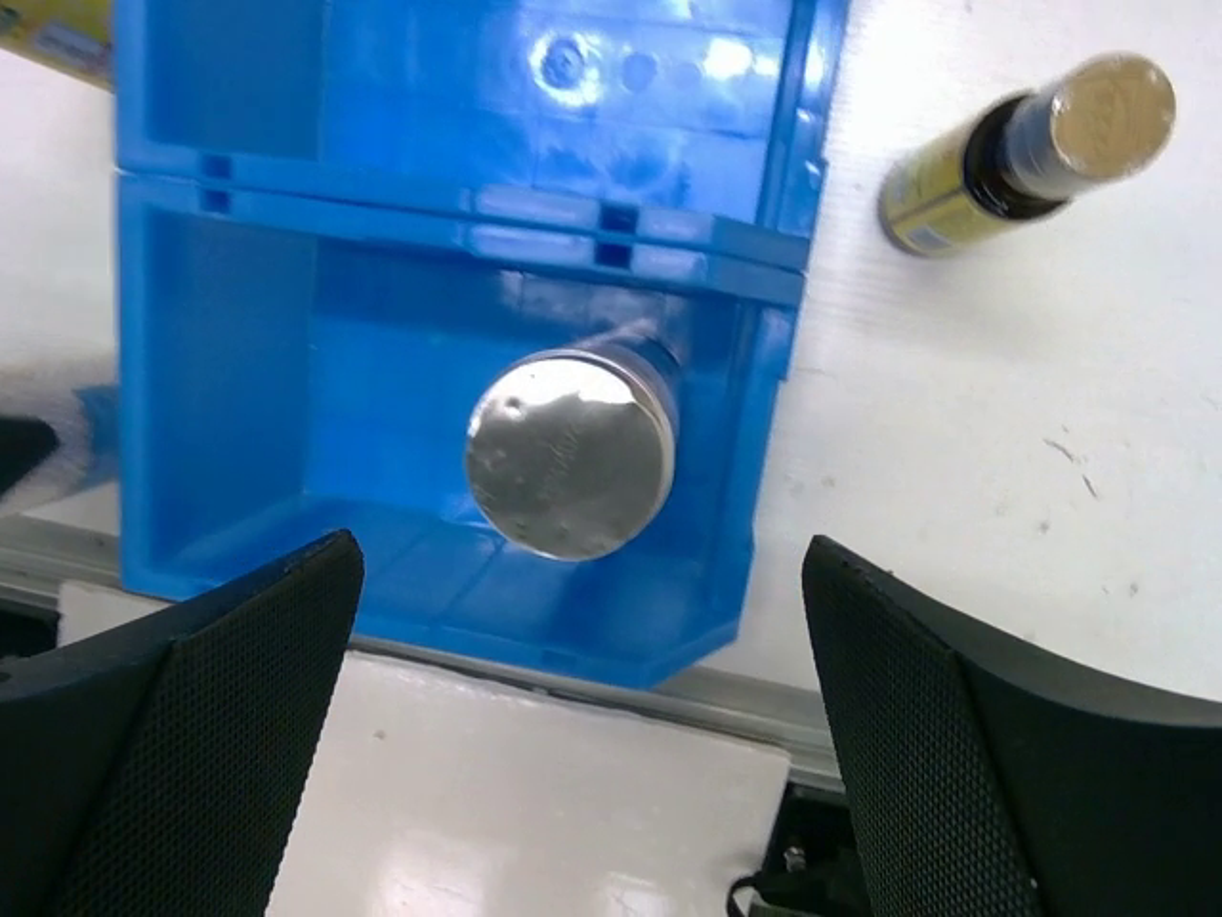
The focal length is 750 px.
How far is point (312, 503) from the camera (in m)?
0.37
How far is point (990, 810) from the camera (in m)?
0.08
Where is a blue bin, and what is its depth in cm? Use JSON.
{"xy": [316, 342], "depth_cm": 36.6}
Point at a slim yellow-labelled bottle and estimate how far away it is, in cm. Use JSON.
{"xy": [1075, 134], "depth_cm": 17.7}
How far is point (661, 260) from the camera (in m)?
0.23
